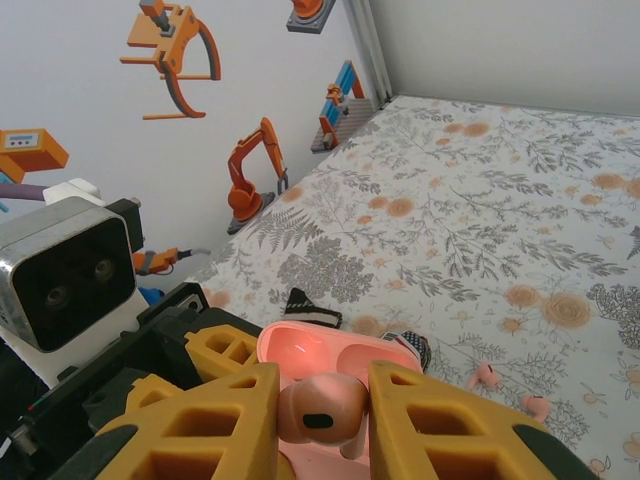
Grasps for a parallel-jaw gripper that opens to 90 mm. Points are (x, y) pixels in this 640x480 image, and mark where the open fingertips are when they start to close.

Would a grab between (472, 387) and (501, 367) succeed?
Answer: Yes

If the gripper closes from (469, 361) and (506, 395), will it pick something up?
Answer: Yes

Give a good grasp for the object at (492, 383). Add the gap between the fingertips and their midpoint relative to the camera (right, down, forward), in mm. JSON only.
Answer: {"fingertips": [[472, 387], [502, 367]], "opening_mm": 35, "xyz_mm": [157, 131, 370]}

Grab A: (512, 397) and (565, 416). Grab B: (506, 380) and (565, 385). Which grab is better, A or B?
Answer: A

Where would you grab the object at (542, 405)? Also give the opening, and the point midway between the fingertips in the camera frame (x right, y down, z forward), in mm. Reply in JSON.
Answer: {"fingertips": [[536, 388], [539, 429]], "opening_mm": 36, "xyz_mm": [187, 146, 337]}

